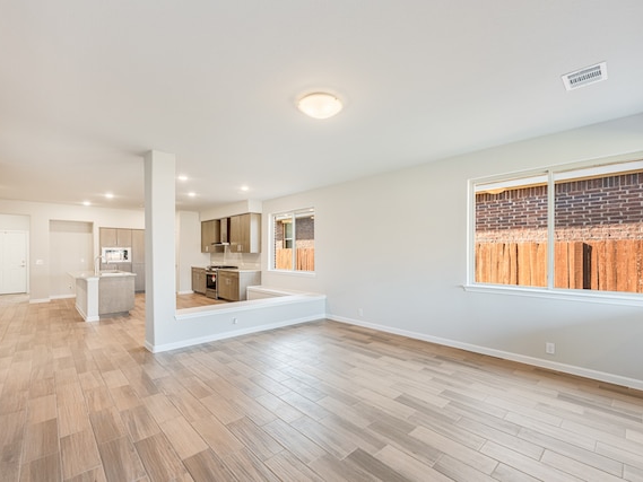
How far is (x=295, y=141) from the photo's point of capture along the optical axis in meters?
3.79

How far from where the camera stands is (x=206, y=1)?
1668mm

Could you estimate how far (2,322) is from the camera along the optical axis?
19.2 feet

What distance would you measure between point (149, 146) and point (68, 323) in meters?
4.18

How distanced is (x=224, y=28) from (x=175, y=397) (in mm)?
3002

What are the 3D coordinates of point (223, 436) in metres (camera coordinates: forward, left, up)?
(2.29, 0.72, -1.43)

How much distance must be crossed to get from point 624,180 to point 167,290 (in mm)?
5492

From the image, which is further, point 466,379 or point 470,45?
point 466,379

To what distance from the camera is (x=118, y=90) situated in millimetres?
2581

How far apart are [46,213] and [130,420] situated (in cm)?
835

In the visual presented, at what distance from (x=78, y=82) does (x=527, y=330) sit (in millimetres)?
5071

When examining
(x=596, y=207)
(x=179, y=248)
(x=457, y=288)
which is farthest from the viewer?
(x=179, y=248)

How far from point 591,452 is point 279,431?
7.10 feet

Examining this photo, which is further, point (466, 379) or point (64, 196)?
point (64, 196)

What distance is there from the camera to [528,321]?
3667 mm

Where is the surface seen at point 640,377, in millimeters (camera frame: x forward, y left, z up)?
(2966, -3110, -1334)

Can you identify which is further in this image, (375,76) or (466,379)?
(466,379)

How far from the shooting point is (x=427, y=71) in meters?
2.29

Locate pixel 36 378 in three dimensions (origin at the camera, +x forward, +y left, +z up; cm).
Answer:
(334, 300, -145)

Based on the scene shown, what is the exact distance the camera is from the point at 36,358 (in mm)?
3958

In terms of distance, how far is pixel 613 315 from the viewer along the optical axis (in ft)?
10.2

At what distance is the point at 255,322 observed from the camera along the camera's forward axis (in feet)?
17.0

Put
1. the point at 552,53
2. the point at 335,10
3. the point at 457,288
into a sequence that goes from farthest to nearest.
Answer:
the point at 457,288 → the point at 552,53 → the point at 335,10
